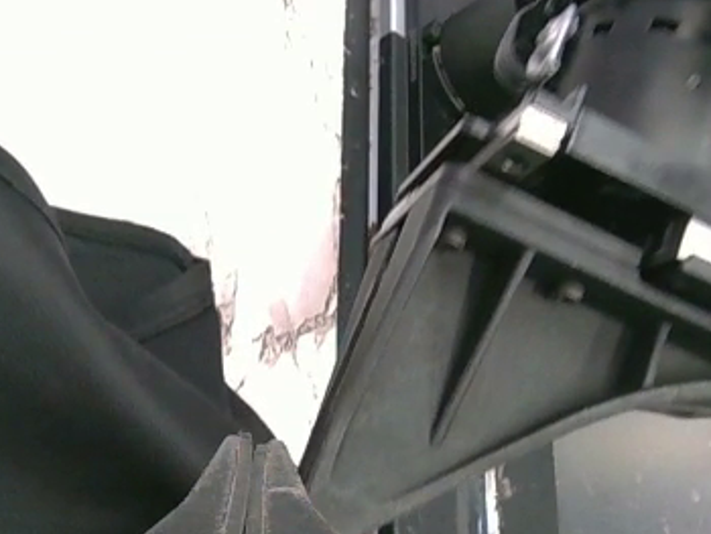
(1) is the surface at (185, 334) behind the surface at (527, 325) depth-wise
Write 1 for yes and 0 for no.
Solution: 1
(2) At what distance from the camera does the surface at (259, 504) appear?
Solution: Around 10.5 cm.
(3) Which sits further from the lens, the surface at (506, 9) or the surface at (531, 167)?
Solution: The surface at (506, 9).
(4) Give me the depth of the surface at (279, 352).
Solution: Around 32.1 cm.
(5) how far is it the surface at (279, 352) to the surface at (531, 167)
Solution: Around 17.5 cm.
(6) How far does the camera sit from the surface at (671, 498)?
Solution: Around 52.0 cm.
